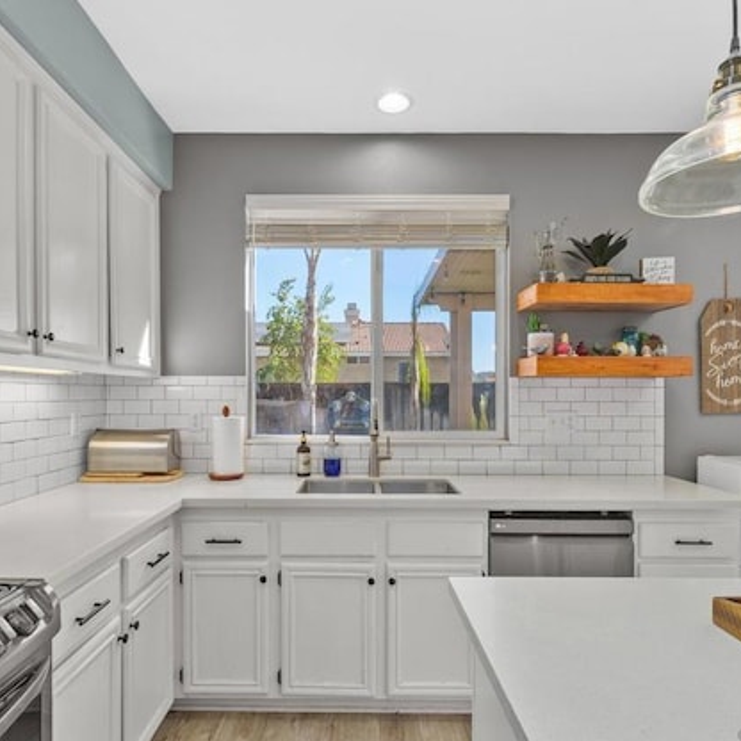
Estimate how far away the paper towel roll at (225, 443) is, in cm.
292.2
